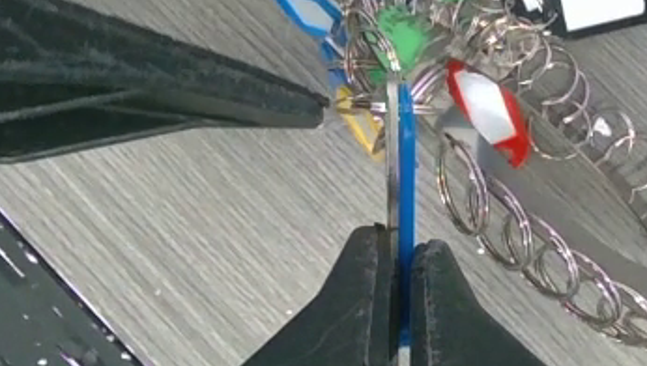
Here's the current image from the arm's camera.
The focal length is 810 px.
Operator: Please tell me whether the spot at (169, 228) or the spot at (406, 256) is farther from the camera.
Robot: The spot at (169, 228) is deeper.
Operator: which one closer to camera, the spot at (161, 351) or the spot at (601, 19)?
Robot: The spot at (601, 19) sits closer.
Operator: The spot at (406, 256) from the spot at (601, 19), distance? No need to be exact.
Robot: Roughly 187 millimeters.
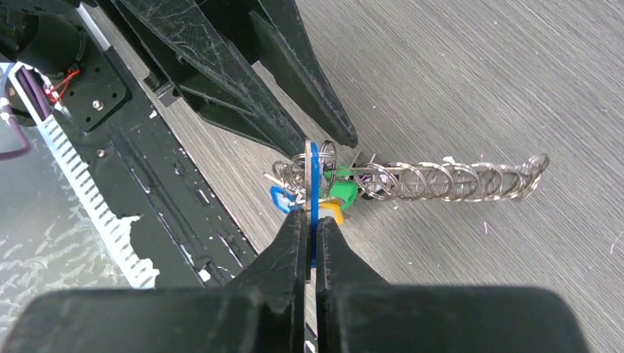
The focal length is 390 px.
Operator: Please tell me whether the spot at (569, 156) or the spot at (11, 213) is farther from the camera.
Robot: The spot at (11, 213) is deeper.
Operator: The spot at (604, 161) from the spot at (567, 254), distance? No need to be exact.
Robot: Roughly 81 millimeters.
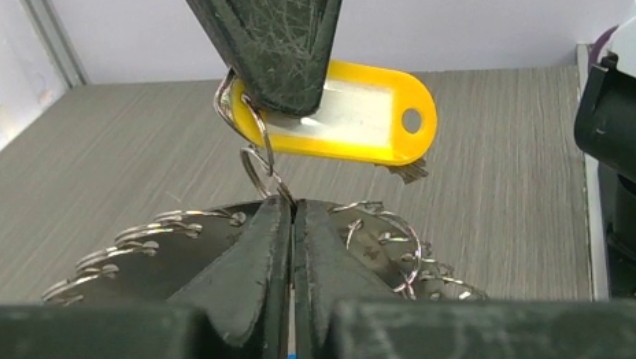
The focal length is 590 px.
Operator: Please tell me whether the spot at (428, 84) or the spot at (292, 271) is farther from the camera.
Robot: The spot at (428, 84) is deeper.
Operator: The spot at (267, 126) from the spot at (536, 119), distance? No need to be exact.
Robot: Roughly 516 millimeters.
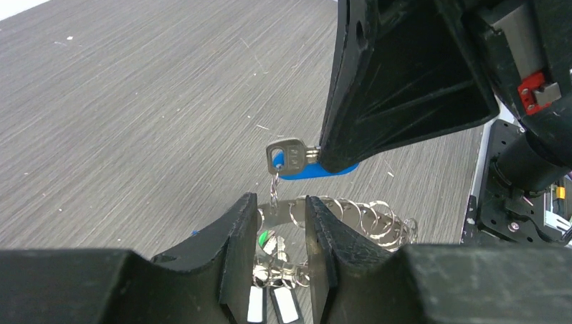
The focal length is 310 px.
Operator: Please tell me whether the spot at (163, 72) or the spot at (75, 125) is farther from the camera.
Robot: The spot at (163, 72) is deeper.
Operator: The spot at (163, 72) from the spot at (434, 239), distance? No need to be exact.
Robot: Roughly 410 millimeters.
